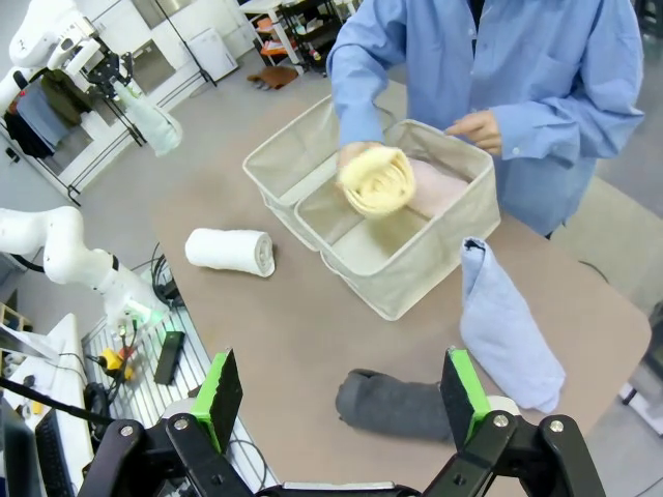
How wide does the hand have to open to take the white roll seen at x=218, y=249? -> 8.3 centimeters.
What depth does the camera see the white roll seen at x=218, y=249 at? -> 75.4 centimeters.
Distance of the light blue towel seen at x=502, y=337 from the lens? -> 42.9 centimeters.
